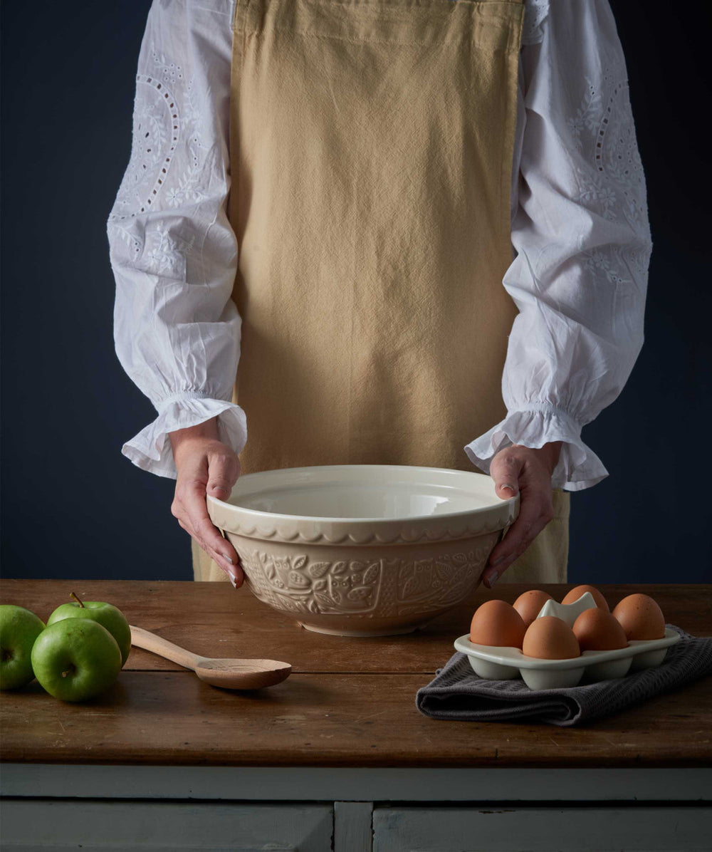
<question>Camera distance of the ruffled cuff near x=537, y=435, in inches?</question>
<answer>61.1 in</answer>
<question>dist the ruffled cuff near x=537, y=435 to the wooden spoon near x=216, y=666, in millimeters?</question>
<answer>496 mm</answer>
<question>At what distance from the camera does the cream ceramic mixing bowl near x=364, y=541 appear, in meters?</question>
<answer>1.246 m</answer>
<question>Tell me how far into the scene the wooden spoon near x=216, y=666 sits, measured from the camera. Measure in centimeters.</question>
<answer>123.7 cm</answer>
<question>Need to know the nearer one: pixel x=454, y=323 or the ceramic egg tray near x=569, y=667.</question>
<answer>the ceramic egg tray near x=569, y=667</answer>
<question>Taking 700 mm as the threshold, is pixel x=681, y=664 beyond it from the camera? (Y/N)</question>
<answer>Y</answer>
